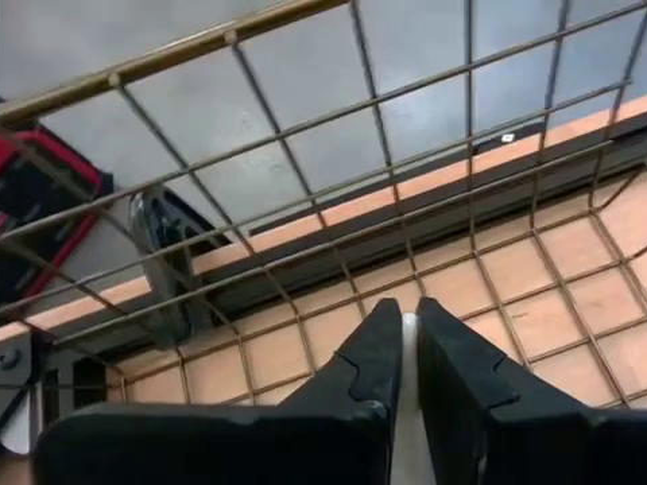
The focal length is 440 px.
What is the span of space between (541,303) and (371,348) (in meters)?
0.13

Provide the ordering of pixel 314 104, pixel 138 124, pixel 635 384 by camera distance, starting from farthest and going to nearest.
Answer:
pixel 138 124, pixel 314 104, pixel 635 384

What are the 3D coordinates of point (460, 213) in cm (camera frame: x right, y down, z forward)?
(6.0, -1.3, 18.7)

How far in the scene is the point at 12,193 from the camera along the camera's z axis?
1.11m

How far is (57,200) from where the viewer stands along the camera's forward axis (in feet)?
3.95

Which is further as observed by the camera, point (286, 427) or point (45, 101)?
point (45, 101)

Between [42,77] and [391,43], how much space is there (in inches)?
49.84

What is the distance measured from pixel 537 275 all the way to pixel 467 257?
0.101 ft

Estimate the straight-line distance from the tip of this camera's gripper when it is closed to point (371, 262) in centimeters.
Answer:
9.1

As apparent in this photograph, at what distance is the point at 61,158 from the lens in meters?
1.16

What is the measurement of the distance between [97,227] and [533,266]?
4.534 feet

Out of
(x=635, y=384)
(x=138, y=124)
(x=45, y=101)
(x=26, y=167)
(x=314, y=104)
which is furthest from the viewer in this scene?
(x=138, y=124)

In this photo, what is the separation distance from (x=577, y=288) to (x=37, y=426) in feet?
0.75

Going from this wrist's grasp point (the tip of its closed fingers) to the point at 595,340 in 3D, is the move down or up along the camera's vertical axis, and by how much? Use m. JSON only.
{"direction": "down", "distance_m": 0.019}

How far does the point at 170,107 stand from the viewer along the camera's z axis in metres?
1.49

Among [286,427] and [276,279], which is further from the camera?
[276,279]

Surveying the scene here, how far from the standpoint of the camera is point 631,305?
0.17 metres

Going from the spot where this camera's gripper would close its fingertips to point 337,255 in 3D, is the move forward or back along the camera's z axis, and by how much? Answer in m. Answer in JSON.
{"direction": "forward", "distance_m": 0.075}

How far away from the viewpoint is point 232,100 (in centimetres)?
143.9

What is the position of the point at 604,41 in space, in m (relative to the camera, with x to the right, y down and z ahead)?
(0.843, -0.607, 1.232)

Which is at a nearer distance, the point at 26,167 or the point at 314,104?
the point at 26,167

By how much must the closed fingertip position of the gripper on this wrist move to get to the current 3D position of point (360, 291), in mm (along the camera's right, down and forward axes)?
(-4, 2, 89)

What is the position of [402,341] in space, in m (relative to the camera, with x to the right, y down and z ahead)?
(0.016, 0.019, 0.085)

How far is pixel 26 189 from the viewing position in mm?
1128

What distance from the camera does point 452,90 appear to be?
3.754ft

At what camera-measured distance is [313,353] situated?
0.19 meters

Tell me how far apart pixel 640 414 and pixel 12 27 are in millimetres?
2348
